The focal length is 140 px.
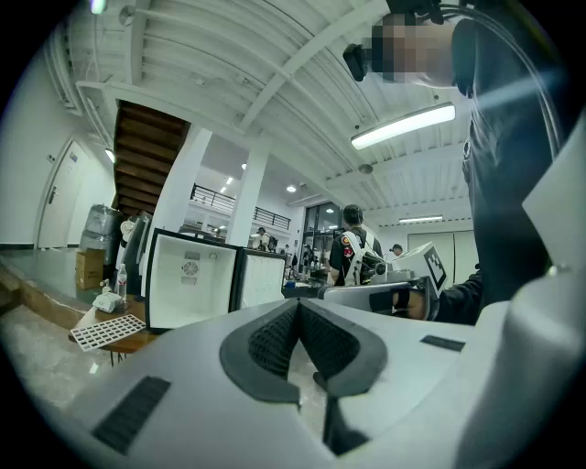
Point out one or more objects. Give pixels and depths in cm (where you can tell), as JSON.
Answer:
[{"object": "fridge", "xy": [191, 278], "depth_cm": 69.5}, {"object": "shelf", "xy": [108, 332]}]

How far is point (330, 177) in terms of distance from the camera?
2.734 m

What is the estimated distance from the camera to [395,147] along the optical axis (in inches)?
63.78

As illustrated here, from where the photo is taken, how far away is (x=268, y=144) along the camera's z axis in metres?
1.841

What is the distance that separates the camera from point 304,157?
2272mm

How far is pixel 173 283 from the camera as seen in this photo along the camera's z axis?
614 mm

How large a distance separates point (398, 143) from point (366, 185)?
4.057ft

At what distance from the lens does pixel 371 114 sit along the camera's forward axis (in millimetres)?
1233

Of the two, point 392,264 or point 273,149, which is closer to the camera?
point 392,264

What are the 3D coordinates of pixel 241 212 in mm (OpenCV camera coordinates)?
(-639, -251, 1568)

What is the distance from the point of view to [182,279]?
65.6cm

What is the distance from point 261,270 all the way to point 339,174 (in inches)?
99.26

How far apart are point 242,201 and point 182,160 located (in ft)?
3.045

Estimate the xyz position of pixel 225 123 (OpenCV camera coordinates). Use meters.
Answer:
(-0.902, -1.432, 1.405)

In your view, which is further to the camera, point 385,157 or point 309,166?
point 309,166

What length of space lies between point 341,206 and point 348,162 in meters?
1.344

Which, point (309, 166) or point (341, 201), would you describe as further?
point (341, 201)

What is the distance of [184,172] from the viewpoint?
1.405m
